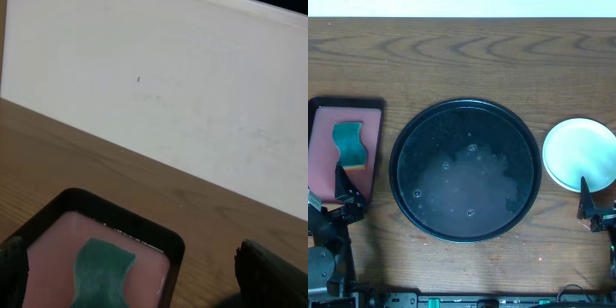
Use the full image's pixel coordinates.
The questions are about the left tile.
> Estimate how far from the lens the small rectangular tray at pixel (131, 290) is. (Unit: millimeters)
Roughly 327 millimeters.
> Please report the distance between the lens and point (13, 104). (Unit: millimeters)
Somewhere near 682 millimeters.
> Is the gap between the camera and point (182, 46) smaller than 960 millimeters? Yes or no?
Yes
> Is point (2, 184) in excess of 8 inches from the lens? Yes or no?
Yes
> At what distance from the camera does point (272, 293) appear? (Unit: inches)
Estimated at 3.0 inches.
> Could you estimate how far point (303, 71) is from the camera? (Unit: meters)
I'd say 0.534 meters.
